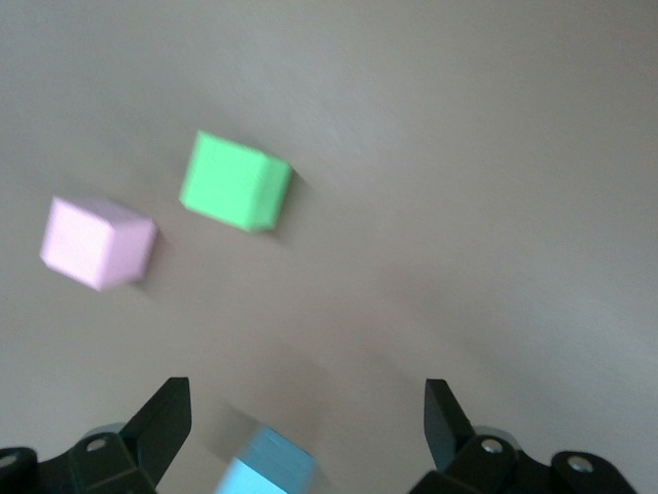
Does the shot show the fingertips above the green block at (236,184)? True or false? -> False
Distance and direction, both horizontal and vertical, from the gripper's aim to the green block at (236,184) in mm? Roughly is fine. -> 66 mm to the left, 102 mm up
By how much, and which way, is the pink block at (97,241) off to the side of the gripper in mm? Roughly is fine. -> 197 mm to the left
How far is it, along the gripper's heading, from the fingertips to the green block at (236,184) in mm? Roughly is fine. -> 164 mm
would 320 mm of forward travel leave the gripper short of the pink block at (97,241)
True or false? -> False
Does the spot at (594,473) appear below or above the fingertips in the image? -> Below
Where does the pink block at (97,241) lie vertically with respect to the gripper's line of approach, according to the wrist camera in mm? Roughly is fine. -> 55 mm up
